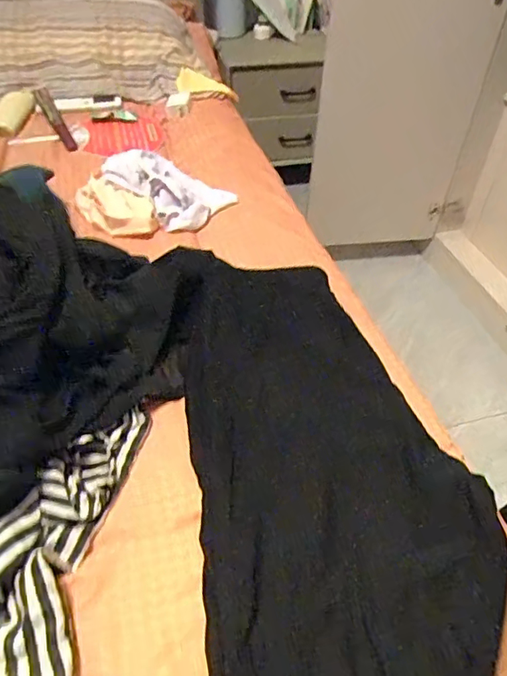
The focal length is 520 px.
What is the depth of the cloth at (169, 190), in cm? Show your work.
Endpoints: (104, 162), (211, 218)
Physical size ≈ 21.6 cm
Size in the image = √((211 - 104)² + (218 - 162)²) = 121 px
Depth = focal length × physical size / size in the image = 520 × 21.6 / 121 = 92.8 cm
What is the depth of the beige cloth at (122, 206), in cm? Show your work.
Endpoints: (77, 191), (157, 230)
Physical size ≈ 15.1 cm
Size in the image = √((157 - 77)² + (230 - 191)²) = 89 px
Depth = focal length × physical size / size in the image = 520 × 15.1 / 89 = 88.2 cm
